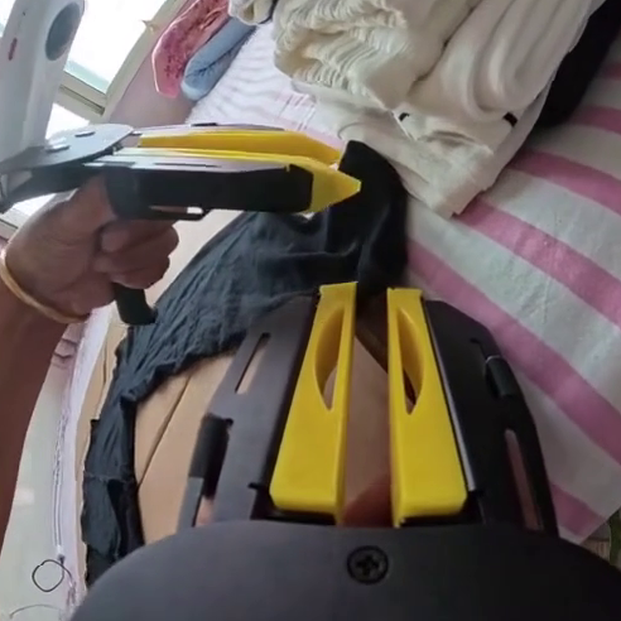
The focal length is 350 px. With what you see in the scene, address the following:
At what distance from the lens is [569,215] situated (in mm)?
183

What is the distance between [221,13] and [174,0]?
3.120ft

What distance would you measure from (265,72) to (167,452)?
1.060m

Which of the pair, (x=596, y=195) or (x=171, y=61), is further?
(x=171, y=61)

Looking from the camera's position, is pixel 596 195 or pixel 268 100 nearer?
pixel 596 195

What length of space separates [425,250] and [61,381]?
3.341 meters

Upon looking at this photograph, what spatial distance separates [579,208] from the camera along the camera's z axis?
0.585ft

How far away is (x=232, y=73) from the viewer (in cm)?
148.1

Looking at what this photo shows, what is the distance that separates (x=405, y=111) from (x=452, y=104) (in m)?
0.040

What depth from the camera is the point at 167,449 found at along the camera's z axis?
511 mm

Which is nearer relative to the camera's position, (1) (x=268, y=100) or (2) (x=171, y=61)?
(1) (x=268, y=100)

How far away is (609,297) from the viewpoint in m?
0.153

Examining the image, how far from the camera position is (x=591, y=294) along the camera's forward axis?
0.162 metres

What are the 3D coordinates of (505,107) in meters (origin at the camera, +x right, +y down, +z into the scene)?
(0.128, -0.138, 0.192)

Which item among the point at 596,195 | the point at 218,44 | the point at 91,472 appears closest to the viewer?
the point at 596,195

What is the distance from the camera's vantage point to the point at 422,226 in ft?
0.927

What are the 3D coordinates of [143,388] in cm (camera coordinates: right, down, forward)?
(-33.5, 15.3, 66.6)

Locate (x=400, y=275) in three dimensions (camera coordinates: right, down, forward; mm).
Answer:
(76, -29, 290)

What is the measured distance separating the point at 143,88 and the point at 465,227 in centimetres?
289.4

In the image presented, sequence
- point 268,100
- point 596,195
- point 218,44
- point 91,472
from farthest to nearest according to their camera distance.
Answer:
point 218,44 → point 91,472 → point 268,100 → point 596,195

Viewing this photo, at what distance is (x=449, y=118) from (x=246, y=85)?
3.757 feet

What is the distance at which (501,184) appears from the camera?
9.12 inches

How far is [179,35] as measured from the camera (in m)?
1.662
